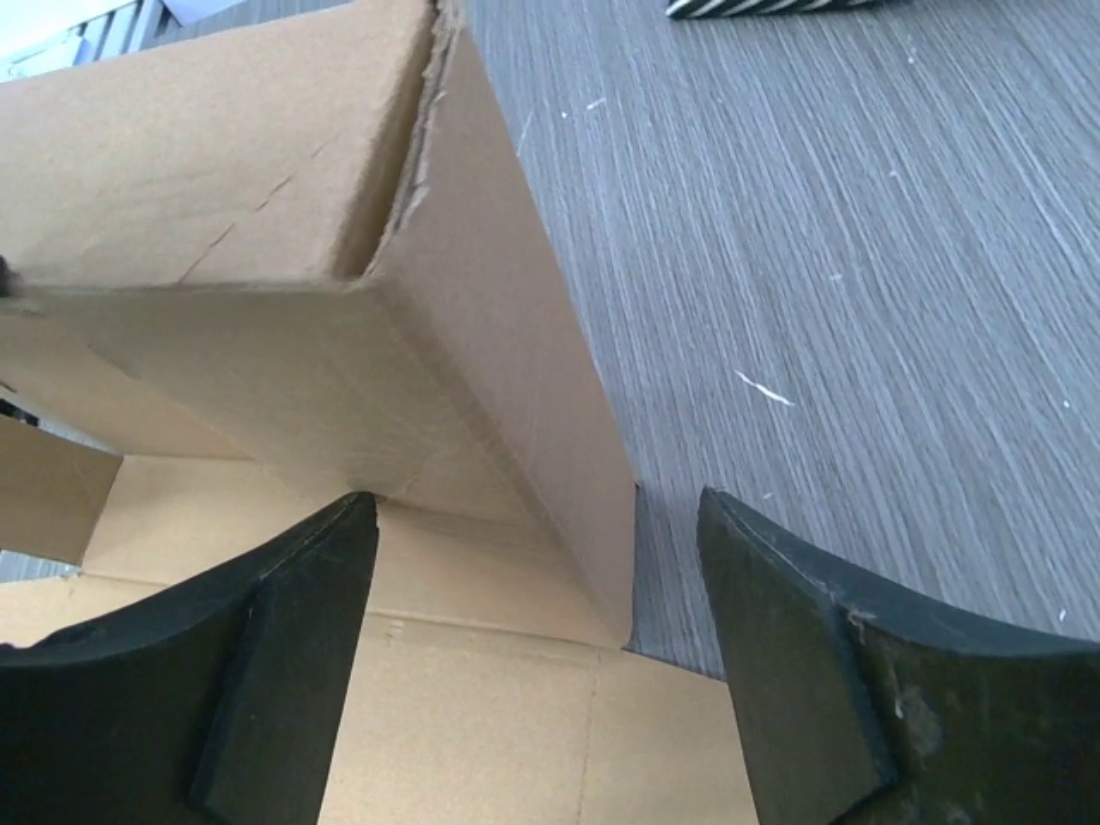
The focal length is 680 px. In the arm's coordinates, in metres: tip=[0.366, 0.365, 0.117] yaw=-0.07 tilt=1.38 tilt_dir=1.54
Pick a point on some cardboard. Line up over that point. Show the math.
Cardboard: at (296, 274)
Going straight down, the gripper lands at: (530, 501)
Error right in the image ≈ -0.009 m
Error up in the image ≈ -0.002 m
Image right, in the arm's axes = (cos(yaw), sin(yaw)) = (cos(-0.07), sin(-0.07)) = (0.998, -0.070)
Image up, in the arm's axes = (-sin(yaw), cos(yaw)) = (0.070, 0.998)
Move = error right × image right + error up × image up = -0.009 × (0.998, -0.070) + (-0.002) × (0.070, 0.998) = (-0.009, -0.001) m
Goal = tip + move = (0.366, 0.365) + (-0.009, -0.001) = (0.357, 0.364) m
Distance to move = √((-0.009)² + (-0.001)²) = 0.009 m
Lined up already (within 0.02 m)? 0.009 < 0.02, so yes
